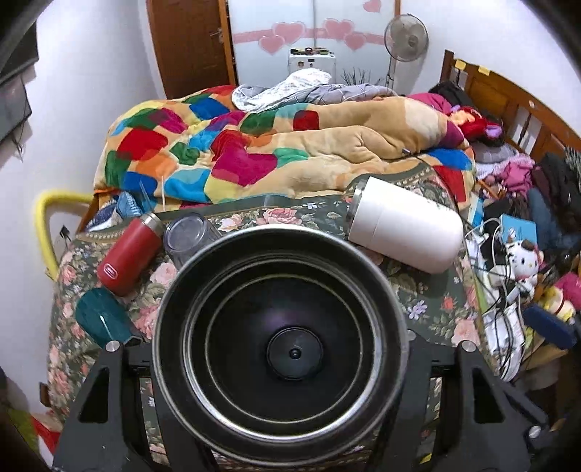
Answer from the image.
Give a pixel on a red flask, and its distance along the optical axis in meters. [127, 254], 0.241 meters
